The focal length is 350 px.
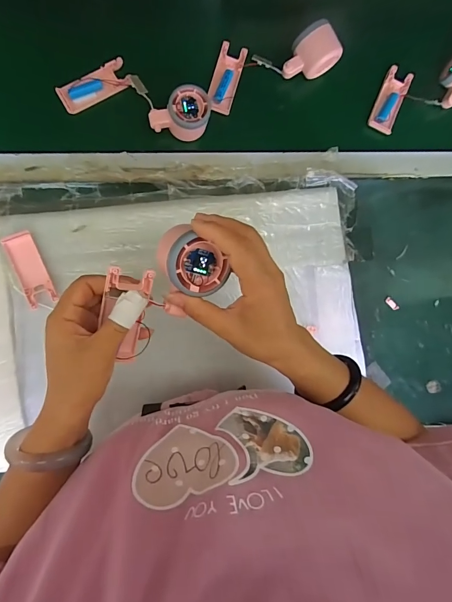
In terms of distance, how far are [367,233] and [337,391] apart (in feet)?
1.09

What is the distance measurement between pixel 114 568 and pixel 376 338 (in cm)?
49.7

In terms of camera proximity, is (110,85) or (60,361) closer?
(60,361)

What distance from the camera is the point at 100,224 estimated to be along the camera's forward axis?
48.7 cm

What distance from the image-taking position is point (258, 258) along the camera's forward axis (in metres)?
0.28

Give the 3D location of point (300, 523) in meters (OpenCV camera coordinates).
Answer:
(0.044, 0.137, 0.228)

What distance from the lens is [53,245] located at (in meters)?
0.47

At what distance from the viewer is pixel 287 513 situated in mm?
232

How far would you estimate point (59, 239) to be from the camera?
0.47 metres

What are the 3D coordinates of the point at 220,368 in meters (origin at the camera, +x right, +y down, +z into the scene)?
(-0.010, 0.096, 0.514)

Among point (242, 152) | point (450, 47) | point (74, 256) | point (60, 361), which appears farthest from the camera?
point (450, 47)

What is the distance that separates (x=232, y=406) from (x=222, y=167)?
362 mm

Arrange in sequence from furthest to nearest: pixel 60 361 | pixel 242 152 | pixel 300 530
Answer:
pixel 242 152, pixel 60 361, pixel 300 530

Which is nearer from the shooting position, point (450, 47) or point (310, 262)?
point (310, 262)

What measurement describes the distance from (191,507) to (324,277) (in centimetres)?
39.5

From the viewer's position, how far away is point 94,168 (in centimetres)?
48.4

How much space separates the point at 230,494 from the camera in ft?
0.78

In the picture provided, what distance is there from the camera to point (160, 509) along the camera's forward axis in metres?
0.24

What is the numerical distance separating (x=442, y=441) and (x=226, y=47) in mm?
572

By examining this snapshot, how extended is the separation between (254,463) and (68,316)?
0.601 ft

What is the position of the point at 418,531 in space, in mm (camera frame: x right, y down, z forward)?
(108, 131, 216)

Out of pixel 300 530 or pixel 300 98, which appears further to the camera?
pixel 300 98

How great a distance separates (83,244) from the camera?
19.03 inches
